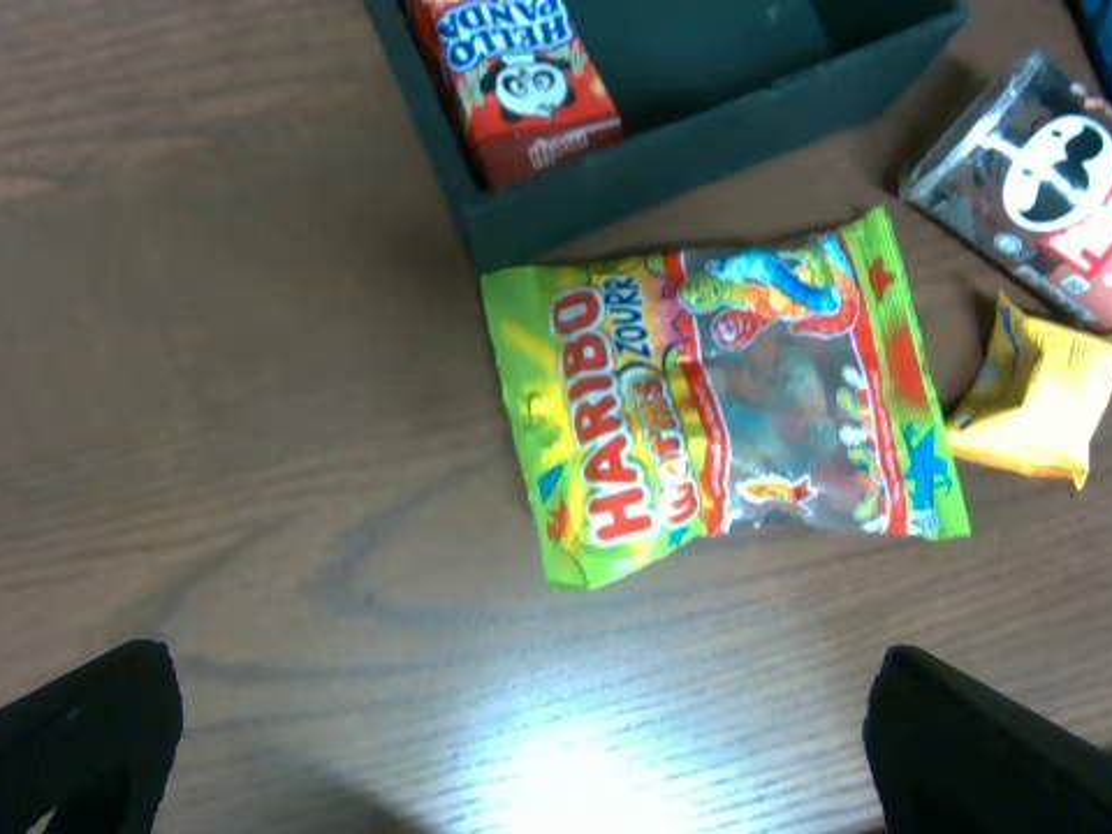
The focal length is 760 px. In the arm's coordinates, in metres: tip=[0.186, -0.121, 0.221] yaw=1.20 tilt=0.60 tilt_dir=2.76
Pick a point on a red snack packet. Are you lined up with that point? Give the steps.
Red snack packet: pixel (536, 107)
Going straight down, the gripper lands at: (511, 572)
Offset right in the image: about 0.008 m
Offset up in the image: about 0.181 m
Image right, in the arm's axes = (cos(yaw), sin(yaw)) = (cos(1.20), sin(1.20)) = (0.362, 0.932)
Image up, in the arm's axes = (-sin(yaw), cos(yaw)) = (-0.932, 0.362)
Move = offset right * image right + offset up * image up = 0.008 * (0.362, 0.932) + 0.181 * (-0.932, 0.362) = (-0.166, 0.073) m
New position = tip + move = (0.186, -0.121) + (-0.166, 0.073) = (0.020, -0.048) m
Length of the move = sqrt((-0.166)^2 + 0.073^2) = 0.181 m
Lined up (within 0.02 m)? 0.181 >= 0.02, so no
